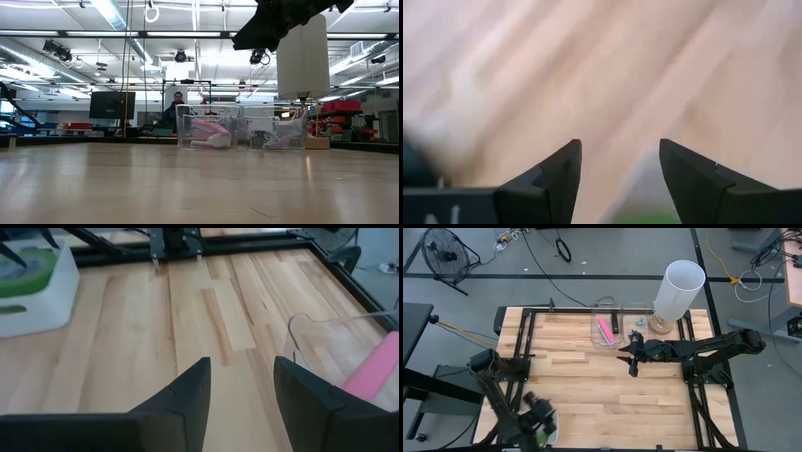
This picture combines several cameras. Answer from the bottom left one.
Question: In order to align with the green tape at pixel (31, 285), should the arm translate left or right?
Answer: left

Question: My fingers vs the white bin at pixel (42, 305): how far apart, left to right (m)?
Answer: left 0.300

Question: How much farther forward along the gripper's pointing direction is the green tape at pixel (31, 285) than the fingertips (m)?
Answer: 0.281

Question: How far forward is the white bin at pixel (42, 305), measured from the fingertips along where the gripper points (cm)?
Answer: 25.4

